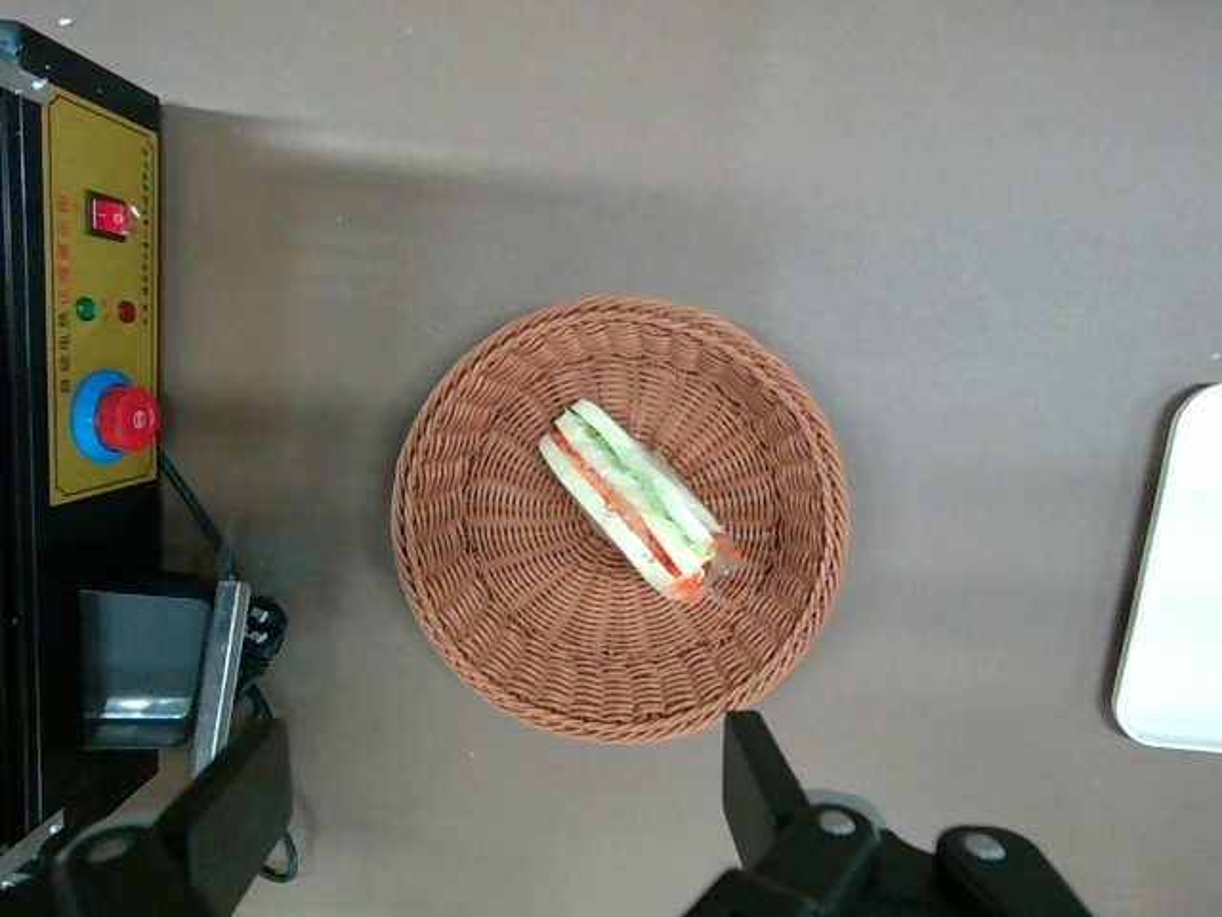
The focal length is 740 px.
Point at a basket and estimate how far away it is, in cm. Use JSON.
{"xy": [489, 554], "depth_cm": 52.2}
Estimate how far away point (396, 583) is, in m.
0.543
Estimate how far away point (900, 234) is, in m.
0.496
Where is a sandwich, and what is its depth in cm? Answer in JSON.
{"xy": [640, 501], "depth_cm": 42.4}
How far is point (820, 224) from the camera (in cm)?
49.6
